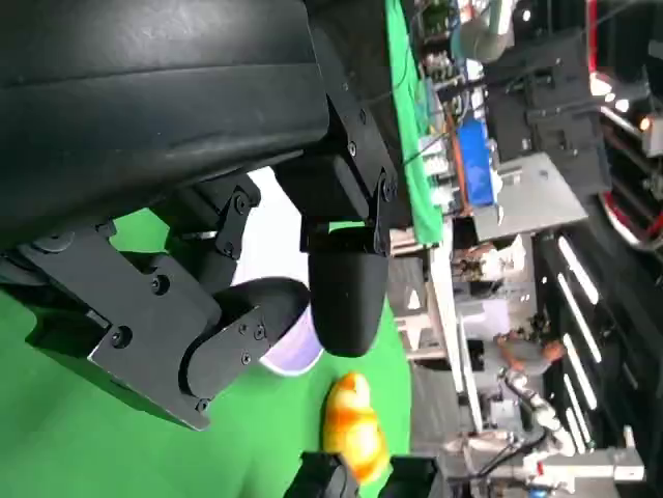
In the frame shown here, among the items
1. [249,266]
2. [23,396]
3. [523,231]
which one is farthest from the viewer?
[523,231]

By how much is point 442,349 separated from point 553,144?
4.673 ft

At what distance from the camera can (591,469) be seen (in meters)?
2.111

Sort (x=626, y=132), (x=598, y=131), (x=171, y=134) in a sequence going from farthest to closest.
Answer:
(x=626, y=132) → (x=598, y=131) → (x=171, y=134)

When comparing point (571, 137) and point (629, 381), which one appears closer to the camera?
point (571, 137)

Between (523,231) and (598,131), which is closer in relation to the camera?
(523,231)

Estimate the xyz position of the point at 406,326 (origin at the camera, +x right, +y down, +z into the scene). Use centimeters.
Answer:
(24.9, 27.1, 146.2)

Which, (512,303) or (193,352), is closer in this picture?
(193,352)

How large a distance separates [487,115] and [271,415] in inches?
92.93

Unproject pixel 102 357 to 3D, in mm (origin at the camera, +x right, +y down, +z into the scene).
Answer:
(-42, 19, 73)

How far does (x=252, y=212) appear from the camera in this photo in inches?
12.44

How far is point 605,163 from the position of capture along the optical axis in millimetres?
2123

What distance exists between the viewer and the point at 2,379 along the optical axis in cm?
13.4

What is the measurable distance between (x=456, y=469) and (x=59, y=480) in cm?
275.8

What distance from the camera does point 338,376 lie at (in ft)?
1.448

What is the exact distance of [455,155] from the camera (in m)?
1.154

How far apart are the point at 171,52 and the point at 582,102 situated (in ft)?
8.222

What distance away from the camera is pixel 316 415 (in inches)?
14.58

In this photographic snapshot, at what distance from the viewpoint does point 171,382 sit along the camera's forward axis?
85 millimetres

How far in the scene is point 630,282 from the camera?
4.450 m

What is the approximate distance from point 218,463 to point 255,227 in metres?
0.165

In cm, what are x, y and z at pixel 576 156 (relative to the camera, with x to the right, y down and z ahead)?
(127.8, -50.6, 215.8)

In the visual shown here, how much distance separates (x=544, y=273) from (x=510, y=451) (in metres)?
3.639
